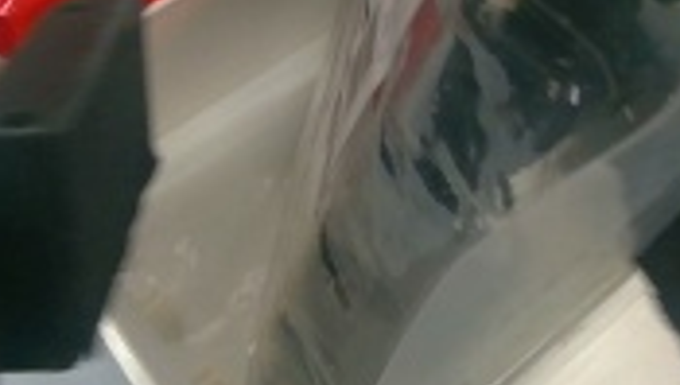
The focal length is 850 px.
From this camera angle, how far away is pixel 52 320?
0.276 feet

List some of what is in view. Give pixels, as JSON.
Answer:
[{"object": "bag", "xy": [577, 64]}]

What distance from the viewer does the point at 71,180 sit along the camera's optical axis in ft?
0.259

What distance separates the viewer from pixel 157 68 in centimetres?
23.0

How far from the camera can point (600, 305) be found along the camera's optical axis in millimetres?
234

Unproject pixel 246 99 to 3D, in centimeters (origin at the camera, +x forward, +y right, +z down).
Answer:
(26.7, -3.0, -3.0)

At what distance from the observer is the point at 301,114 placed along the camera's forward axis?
0.870ft

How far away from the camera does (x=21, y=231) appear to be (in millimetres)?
80

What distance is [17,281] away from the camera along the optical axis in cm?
8.2

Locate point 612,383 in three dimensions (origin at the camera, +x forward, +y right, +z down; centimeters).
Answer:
(22.7, 7.0, 4.8)

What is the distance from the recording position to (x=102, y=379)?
0.231 metres
